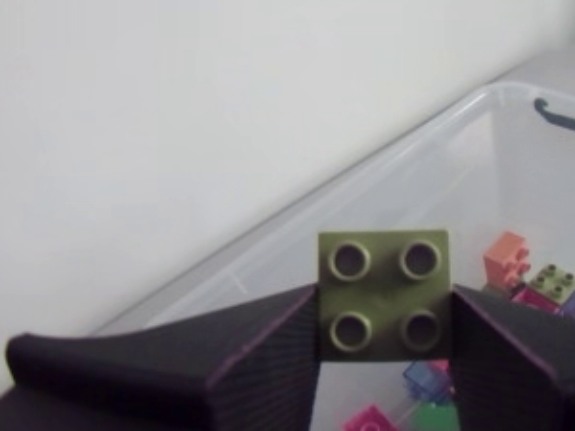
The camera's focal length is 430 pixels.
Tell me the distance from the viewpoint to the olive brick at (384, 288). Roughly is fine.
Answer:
10 centimetres
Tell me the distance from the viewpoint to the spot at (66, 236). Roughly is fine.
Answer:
43 centimetres
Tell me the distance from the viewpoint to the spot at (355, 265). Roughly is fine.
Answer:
10 centimetres
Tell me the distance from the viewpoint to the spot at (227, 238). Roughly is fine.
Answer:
53 centimetres
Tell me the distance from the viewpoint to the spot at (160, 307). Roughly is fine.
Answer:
48 centimetres
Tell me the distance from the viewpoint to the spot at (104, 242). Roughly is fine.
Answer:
46 centimetres
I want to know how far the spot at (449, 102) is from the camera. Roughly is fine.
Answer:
59 centimetres
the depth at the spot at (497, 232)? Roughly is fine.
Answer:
30 centimetres
